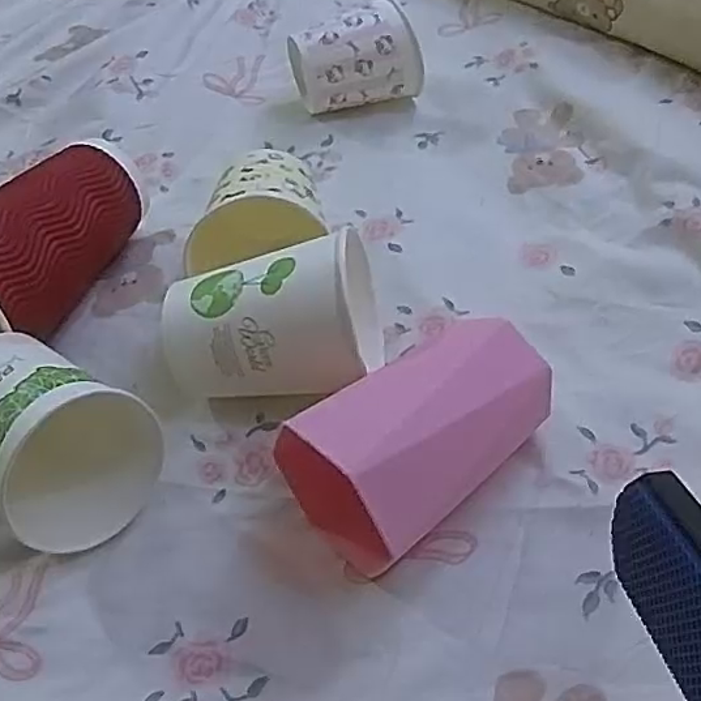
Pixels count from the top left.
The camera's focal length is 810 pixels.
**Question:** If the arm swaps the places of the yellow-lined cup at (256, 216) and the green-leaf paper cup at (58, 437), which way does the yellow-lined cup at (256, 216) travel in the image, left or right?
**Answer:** left

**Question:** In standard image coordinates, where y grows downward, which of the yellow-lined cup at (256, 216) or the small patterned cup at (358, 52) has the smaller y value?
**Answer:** the small patterned cup

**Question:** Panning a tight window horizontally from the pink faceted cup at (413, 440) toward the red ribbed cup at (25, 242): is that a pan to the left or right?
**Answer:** left

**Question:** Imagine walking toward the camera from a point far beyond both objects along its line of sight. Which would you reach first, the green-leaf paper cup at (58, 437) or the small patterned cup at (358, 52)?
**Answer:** the small patterned cup

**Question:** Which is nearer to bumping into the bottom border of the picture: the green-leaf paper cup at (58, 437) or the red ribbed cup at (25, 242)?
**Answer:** the green-leaf paper cup

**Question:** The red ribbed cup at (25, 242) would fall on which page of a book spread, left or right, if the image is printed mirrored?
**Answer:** right

